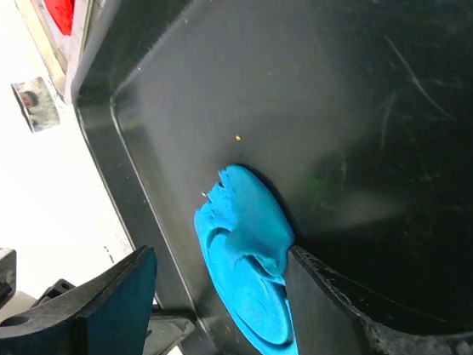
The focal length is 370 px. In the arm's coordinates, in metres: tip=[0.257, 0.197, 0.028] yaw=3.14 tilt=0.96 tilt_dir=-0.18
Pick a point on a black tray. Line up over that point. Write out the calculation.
Black tray: pixel (392, 105)
Spot straight below the gripper: (255, 234)
Gap right in the image: about 0.038 m
Gap up in the image: about 0.072 m
Image right, in the arm's axes = (cos(yaw), sin(yaw)) = (cos(3.14), sin(3.14)) = (-1.000, 0.002)
Image up, in the arm's axes = (-sin(yaw), cos(yaw)) = (-0.002, -1.000)
Move = gap right * image right + gap up * image up = 0.038 * (-1.000, 0.002) + 0.072 * (-0.002, -1.000) = (-0.038, -0.072) m
Goal = tip + move = (0.257, 0.197) + (-0.038, -0.072) = (0.219, 0.125) m
Length of the move = sqrt((-0.038)^2 + (-0.072)^2) = 0.081 m
Lined up before moving (within 0.02 m)? 0.081 >= 0.02, so no
